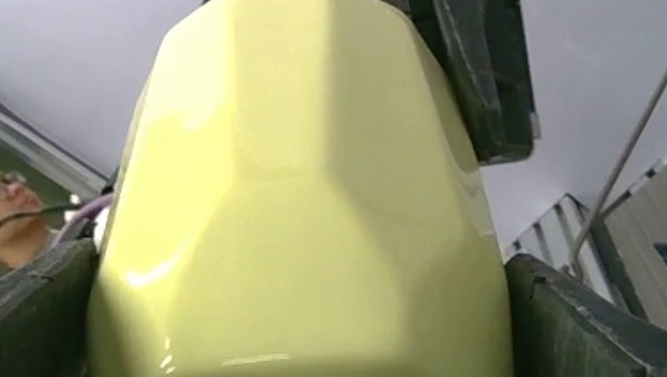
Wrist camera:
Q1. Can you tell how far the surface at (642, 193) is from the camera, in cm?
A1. 69.9 centimeters

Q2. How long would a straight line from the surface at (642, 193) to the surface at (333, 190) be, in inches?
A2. 25.2 inches

